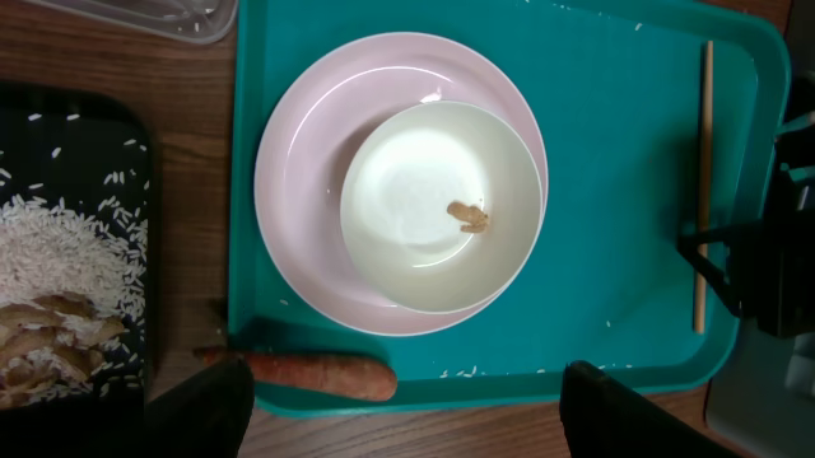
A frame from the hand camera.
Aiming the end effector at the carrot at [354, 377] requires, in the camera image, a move down.
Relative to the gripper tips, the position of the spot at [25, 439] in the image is lower.
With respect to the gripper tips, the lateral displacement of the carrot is 3cm left.
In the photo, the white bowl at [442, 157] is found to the right of the gripper.
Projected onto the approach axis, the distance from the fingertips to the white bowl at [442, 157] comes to 19cm.
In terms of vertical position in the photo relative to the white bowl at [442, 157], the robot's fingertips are further down.
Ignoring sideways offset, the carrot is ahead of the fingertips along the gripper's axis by 12cm.
